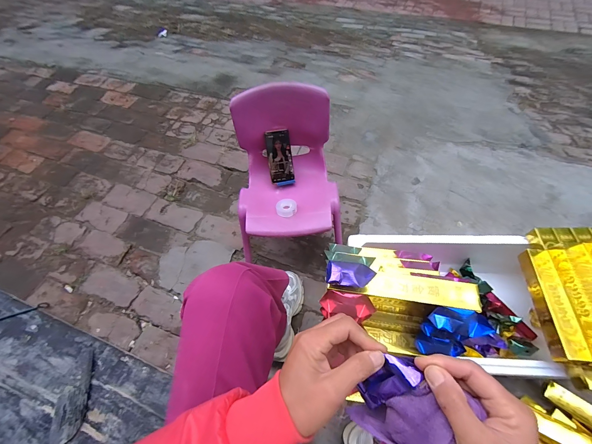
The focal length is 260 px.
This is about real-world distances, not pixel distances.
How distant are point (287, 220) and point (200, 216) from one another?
0.501m

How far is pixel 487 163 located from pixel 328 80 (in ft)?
2.982

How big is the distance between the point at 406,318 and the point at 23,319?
1223mm

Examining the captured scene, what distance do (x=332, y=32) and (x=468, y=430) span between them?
2.431 m

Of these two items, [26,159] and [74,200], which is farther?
[26,159]

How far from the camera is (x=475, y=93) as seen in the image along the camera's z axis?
1328 mm

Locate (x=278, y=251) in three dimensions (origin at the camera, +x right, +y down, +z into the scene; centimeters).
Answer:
(-6.4, 11.1, 98.4)

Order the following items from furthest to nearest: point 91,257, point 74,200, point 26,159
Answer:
1. point 26,159
2. point 74,200
3. point 91,257

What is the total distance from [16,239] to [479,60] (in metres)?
2.618

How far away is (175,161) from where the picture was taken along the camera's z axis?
4.003 feet

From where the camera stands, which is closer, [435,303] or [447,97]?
[435,303]

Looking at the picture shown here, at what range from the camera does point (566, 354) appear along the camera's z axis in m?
0.496

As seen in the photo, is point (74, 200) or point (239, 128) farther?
point (74, 200)

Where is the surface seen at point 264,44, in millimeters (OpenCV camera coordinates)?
(-218, -1248, 1854)

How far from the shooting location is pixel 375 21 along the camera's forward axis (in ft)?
6.971

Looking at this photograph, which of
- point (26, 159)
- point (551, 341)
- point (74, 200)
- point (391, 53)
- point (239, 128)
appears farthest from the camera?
point (391, 53)

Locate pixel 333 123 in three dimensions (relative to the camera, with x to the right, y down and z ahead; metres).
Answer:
(0.179, -0.473, 1.270)

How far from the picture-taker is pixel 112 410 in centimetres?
76.0

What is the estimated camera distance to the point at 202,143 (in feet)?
4.205

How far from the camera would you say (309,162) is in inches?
33.41

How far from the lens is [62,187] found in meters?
1.220

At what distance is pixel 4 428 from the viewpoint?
2.458 ft

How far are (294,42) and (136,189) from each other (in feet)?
4.906
